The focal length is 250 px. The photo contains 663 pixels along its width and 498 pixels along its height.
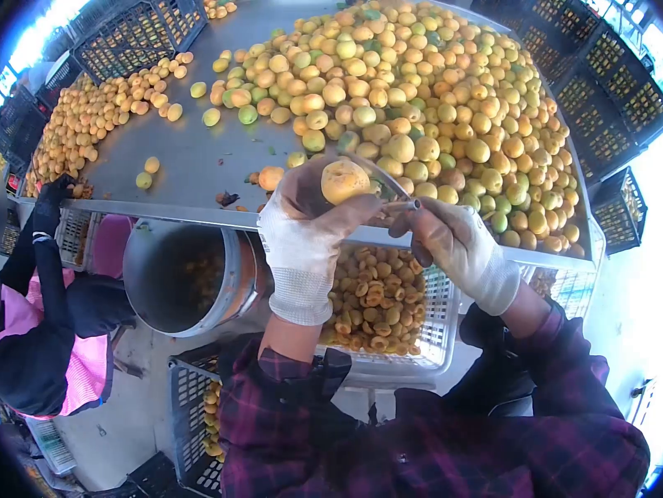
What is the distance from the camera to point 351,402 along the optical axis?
73.3cm

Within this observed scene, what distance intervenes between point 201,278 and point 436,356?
74.0 cm

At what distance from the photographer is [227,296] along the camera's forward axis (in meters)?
0.465

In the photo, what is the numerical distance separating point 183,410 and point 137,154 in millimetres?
721

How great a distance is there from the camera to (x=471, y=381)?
0.360 metres

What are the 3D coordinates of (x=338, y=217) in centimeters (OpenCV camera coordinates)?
(0.5, -2.6, 20.9)

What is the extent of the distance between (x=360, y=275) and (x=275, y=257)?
0.546 m

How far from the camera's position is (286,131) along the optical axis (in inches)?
19.16

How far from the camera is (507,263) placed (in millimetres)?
211

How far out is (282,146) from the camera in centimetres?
47.6

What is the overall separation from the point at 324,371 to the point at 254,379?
0.076 metres

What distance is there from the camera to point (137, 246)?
54.2cm

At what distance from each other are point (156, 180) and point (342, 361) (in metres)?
0.546

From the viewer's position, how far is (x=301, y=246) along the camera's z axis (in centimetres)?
20.9

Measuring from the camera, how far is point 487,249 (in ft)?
0.655

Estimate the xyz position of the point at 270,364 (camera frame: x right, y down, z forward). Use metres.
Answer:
(-0.059, 0.110, 0.221)

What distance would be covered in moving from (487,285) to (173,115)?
70.4 centimetres

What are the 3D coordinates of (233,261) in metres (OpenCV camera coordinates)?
(-0.194, 0.026, 0.477)
